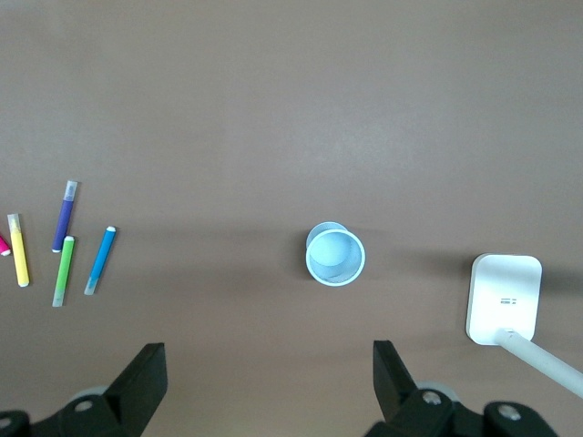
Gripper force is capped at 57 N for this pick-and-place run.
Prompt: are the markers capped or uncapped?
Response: Capped, as far as visible

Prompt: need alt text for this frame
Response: Colored markers, a light blue cup and a white device with a rod lie on a plain grey-brown surface in front of a black gripper.

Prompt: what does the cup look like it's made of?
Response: Plastic

Prompt: How far is the blue marker at pixel (100,260) from where the picture was taken?
Response: 62.7 centimetres.

Prompt: How far from the camera would you say the point at (138,309) is?
Response: 64.8 centimetres.

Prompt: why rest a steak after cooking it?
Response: Resting lets the juices redistribute and thicken, so less runs out when you slice it.

Prompt: how far is it the blue marker at pixel (100,260) to the point at (422,147)
Response: 60.4 centimetres.

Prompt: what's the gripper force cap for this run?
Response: The gripper force is capped at 57 N.

Prompt: What distance is there between the blue cup at pixel (334,254) and the point at (99,351)?
Response: 47.7 centimetres.

